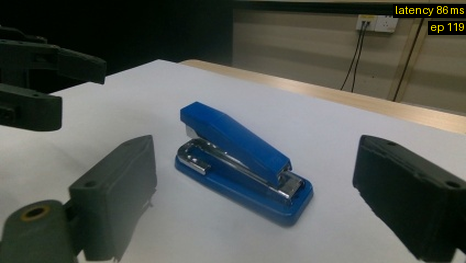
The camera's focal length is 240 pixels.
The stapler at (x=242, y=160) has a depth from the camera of 198 millimetres.
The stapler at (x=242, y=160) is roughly 59 millimetres across.
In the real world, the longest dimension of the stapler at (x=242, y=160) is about 128 millimetres.
